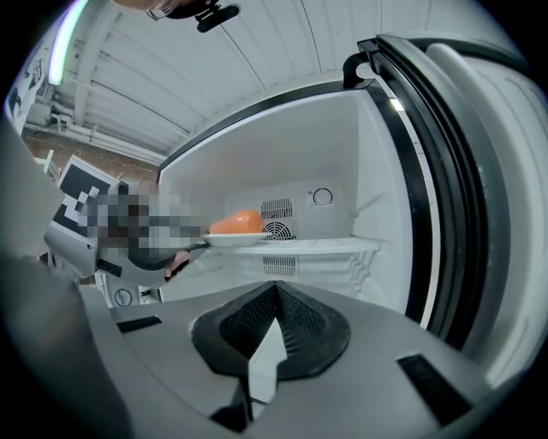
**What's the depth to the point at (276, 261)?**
roughly 12.9 inches

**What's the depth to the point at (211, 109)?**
roughly 59.0 inches

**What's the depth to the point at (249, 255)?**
roughly 14.0 inches

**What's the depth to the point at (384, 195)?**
roughly 3.7 inches

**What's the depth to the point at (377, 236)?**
roughly 4.5 inches

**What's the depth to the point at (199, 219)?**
roughly 12.1 inches

